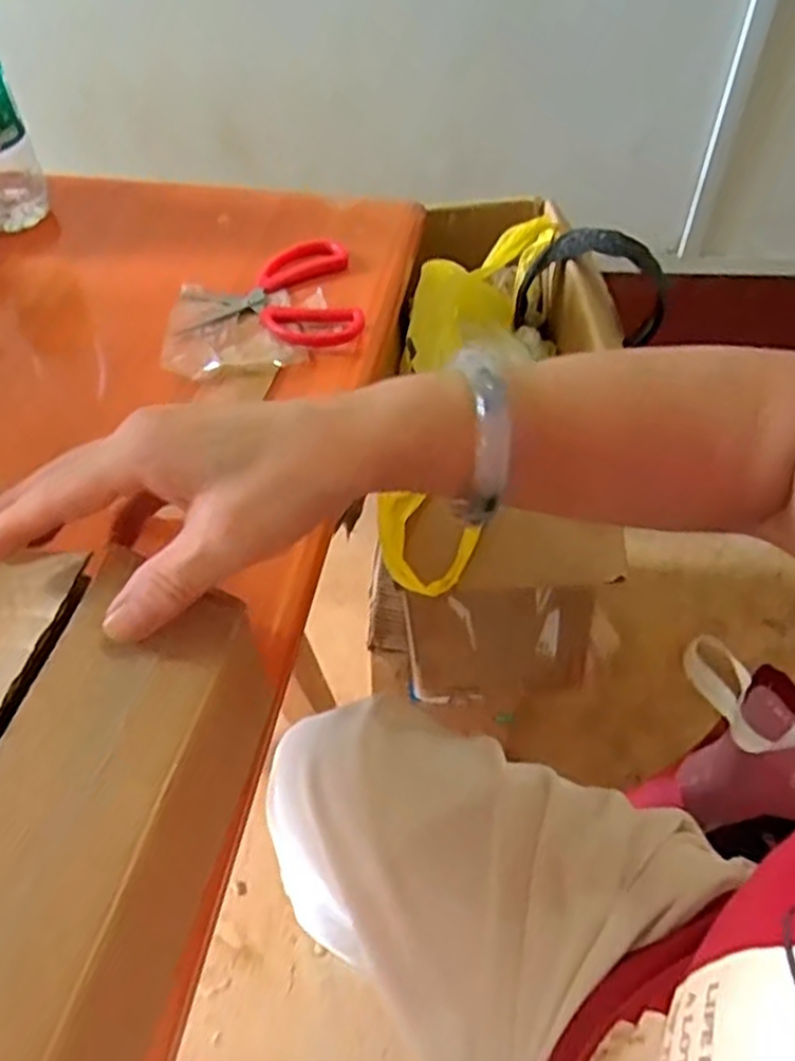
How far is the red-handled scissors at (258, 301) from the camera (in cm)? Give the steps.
Opposite edges: (186, 299), (348, 257)
Physical size parallel to the image plane ≈ 11.4 cm
Size in the image = √((348 − 186)² + (299 − 257)²) = 167 px
Focal length ≈ 790 px
Depth = focal length × physical size / size in the image = 790 × 11.4 / 167 = 53.9 cm
